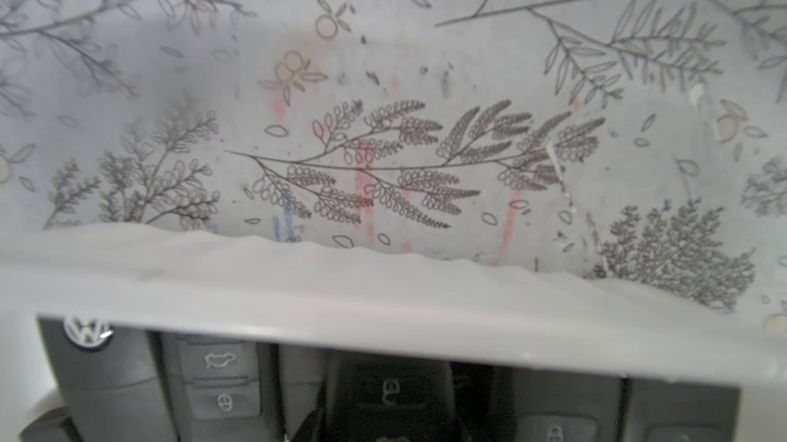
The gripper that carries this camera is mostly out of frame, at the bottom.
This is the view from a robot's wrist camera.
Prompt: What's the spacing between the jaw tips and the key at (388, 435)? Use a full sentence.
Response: The Euclidean distance from the gripper fingertips to the key at (388, 435) is 18 millimeters.

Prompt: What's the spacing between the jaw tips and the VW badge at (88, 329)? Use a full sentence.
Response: The Euclidean distance from the gripper fingertips to the VW badge at (88, 329) is 90 millimeters.

